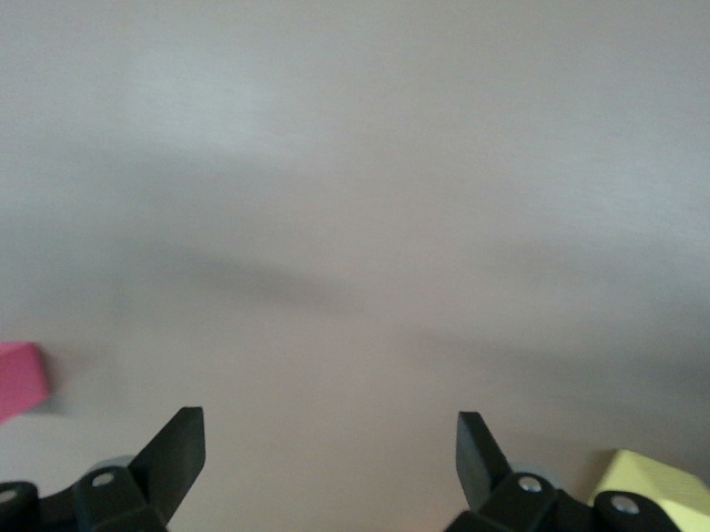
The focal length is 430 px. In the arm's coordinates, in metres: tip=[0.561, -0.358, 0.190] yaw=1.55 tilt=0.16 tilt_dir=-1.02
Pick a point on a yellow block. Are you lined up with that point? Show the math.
Yellow block: at (677, 490)
Going straight down, the gripper lands at: (378, 304)
Error right in the image ≈ 0.229 m
Error up in the image ≈ -0.134 m
Image right, in the arm's axes = (cos(yaw), sin(yaw)) = (cos(1.55), sin(1.55)) = (0.021, 1.000)
Image up, in the arm's axes = (-sin(yaw), cos(yaw)) = (-1.000, 0.021)
Move = error right × image right + error up × image up = 0.229 × (0.021, 1.000) + (-0.134) × (-1.000, 0.021) = (0.139, 0.226) m
Goal = tip + move = (0.561, -0.358) + (0.139, 0.226) = (0.700, -0.132) m
Length of the move = √(0.139² + 0.226²) = 0.265 m
Lined up (within 0.02 m)? 0.265 ≥ 0.02, so no
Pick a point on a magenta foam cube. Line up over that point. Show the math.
Magenta foam cube: at (23, 381)
Going straight down, the gripper lands at: (378, 304)
Error right in the image ≈ -0.334 m
Error up in the image ≈ -0.079 m
Image right, in the arm's axes = (cos(yaw), sin(yaw)) = (cos(1.55), sin(1.55)) = (0.021, 1.000)
Image up, in the arm's axes = (-sin(yaw), cos(yaw)) = (-1.000, 0.021)
Move = error right × image right + error up × image up = -0.334 × (0.021, 1.000) + (-0.079) × (-1.000, 0.021) = (0.072, -0.336) m
Goal = tip + move = (0.561, -0.358) + (0.072, -0.336) = (0.633, -0.694) m
Length of the move = √(0.072² + (-0.336)²) = 0.344 m
Lined up before moving (within 0.02 m)? 0.344 ≥ 0.02, so no
